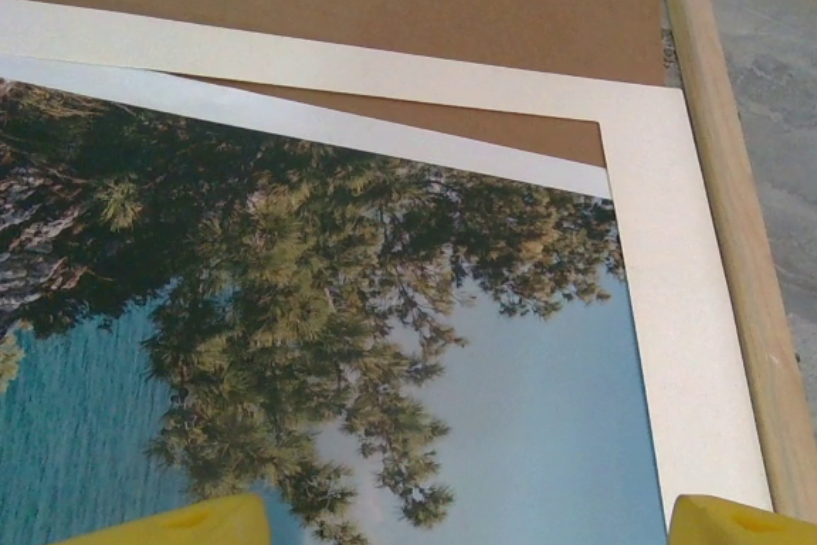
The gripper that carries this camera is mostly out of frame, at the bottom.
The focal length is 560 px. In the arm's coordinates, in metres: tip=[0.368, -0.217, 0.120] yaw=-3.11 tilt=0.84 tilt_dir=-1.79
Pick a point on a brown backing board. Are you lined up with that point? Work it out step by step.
Brown backing board: at (426, 19)
Spot straight below the gripper: (389, 528)
Gap right in the picture: about 0.005 m
Gap up in the picture: about 0.217 m
Picture right, in the arm's axes = (cos(yaw), sin(yaw)) = (cos(-3.11), sin(-3.11)) = (-1.000, -0.032)
Picture up, in the arm's axes = (-sin(yaw), cos(yaw)) = (0.032, -1.000)
Move = gap right * picture right + gap up * picture up = 0.005 * (-1.000, -0.032) + 0.217 * (0.032, -1.000) = (0.002, -0.217) m
Goal = tip + move = (0.368, -0.217) + (0.002, -0.217) = (0.370, -0.434) m
Length of the move = sqrt(0.002^2 + (-0.217)^2) = 0.217 m
Lined up (within 0.02 m)? 0.217 >= 0.02, so no
